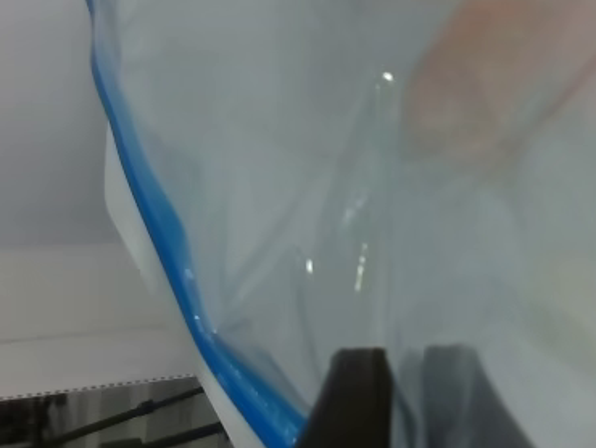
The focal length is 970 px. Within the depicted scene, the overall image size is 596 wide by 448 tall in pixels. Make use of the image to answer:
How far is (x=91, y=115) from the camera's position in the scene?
96.5 centimetres

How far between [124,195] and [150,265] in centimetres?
10.0

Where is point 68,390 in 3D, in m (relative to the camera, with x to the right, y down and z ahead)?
(-0.372, 0.270, 1.643)

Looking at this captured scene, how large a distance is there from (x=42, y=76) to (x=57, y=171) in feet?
0.345

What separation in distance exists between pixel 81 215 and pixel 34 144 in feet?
0.313

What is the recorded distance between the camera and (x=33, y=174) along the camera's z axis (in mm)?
989

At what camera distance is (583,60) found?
287 mm

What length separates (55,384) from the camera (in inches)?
64.18

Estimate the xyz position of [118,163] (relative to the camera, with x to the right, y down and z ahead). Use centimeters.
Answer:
(-15.8, -5.4, 87.4)

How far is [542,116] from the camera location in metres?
0.302

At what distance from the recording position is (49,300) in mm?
1582

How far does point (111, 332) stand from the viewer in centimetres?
162.5

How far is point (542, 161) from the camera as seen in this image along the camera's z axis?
0.303 m

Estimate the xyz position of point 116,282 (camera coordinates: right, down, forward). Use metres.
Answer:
(-0.288, 0.093, 1.589)

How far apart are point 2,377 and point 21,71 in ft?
2.685

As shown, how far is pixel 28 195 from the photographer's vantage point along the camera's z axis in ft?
3.286
